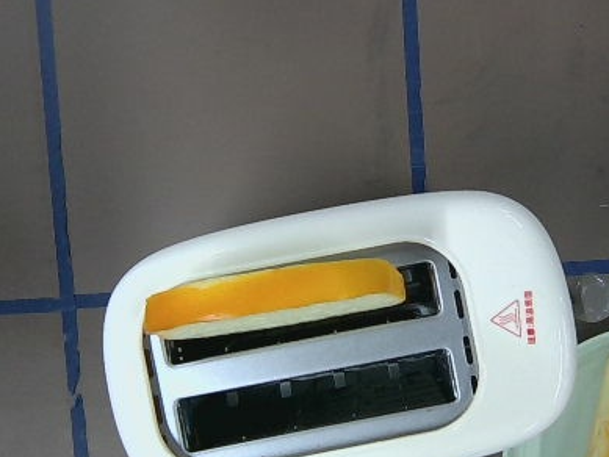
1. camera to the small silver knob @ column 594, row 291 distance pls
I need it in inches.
13.7 inches.
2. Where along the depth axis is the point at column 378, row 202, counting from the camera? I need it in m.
0.347 meters.
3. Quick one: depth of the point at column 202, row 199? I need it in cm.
50.4 centimeters.
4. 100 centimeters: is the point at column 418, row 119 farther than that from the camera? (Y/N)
N.
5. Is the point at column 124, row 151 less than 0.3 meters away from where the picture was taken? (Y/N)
N.
